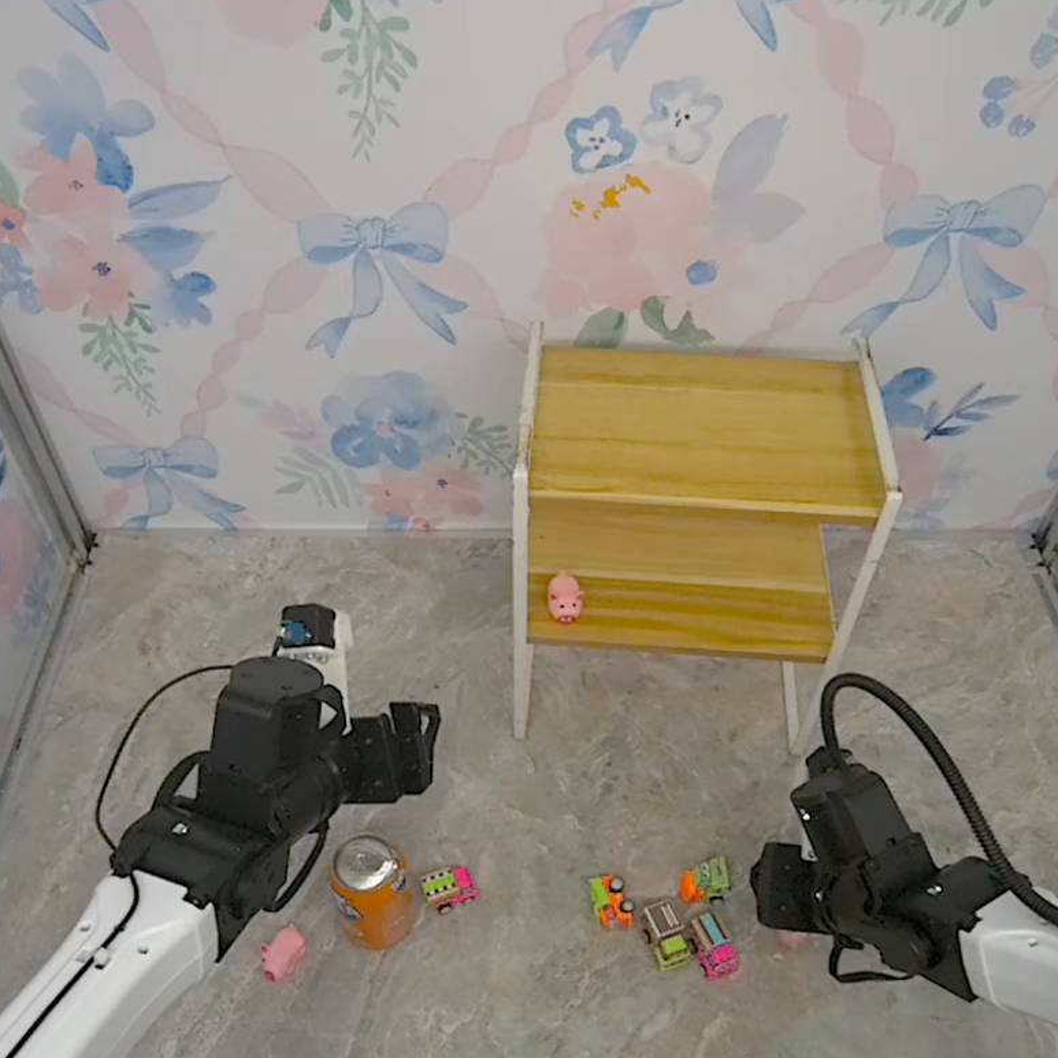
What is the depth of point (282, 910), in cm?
58.9
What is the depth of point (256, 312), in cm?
103.9
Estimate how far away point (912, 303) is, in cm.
103.3
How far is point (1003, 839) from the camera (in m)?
0.98
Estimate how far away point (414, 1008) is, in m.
0.88
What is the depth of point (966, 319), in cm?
104.9
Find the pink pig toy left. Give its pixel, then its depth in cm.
(288, 947), 89.1 cm
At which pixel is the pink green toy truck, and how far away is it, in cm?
(446, 887), 91.7 cm
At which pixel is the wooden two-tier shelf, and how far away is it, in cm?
(734, 504), 79.7 cm
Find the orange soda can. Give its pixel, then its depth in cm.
(370, 890), 83.5 cm
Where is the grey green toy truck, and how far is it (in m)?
(669, 935), 0.888 m
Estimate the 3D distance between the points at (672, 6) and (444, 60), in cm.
19.2
